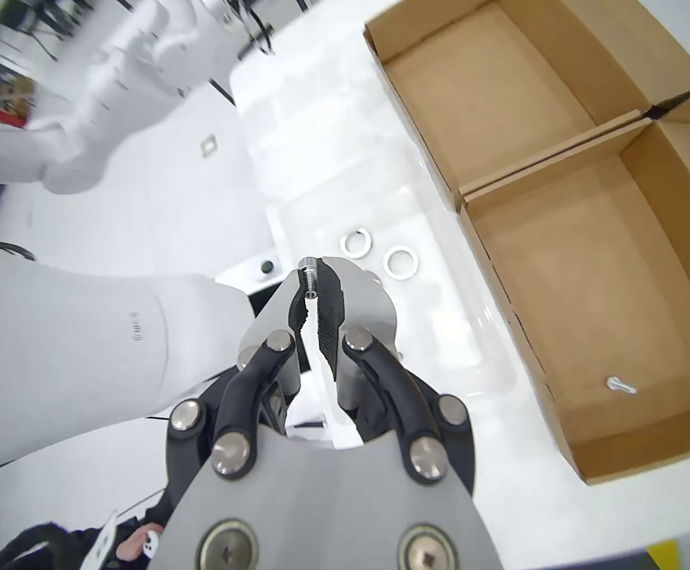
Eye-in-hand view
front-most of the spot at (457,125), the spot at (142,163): the spot at (457,125)
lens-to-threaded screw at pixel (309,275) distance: 125 millimetres
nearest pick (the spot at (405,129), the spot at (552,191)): the spot at (552,191)
